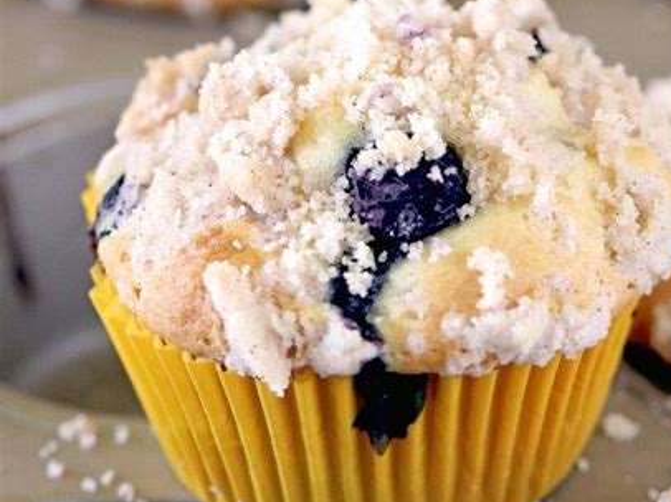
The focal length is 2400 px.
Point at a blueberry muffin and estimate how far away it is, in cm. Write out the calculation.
Pixel: (385, 256)
Endpoints: (142, 400), (648, 108)
Size in pixels = √((648 - 142)² + (400 - 108)²) = 584 px
Real size ≈ 7.2 cm
Depth = focal length × real size / size in pixels = 2400 × 7.2 / 584 = 29.6 cm
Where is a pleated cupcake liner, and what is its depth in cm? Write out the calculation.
Pixel: (339, 459)
Endpoints: (156, 430), (582, 449)
Size in pixels = √((582 - 156)² + (449 - 430)²) = 426 px
Real size ≈ 5.4 cm
Depth = focal length × real size / size in pixels = 2400 × 5.4 / 426 = 30.4 cm
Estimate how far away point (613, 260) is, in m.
0.29
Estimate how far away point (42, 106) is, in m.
0.39
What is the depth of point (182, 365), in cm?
29.6
